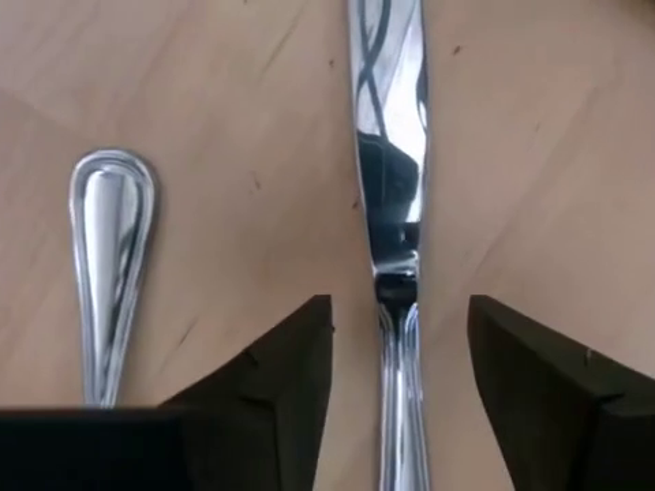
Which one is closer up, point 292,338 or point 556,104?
The closer one is point 292,338.

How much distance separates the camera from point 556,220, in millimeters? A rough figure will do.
Estimated at 120 millimeters.

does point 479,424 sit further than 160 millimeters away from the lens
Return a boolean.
False

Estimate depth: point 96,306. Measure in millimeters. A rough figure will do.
I'd estimate 125 millimeters.

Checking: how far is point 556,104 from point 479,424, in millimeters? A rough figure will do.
roughly 93 millimeters

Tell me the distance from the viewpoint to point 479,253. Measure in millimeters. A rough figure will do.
121 millimeters from the camera.

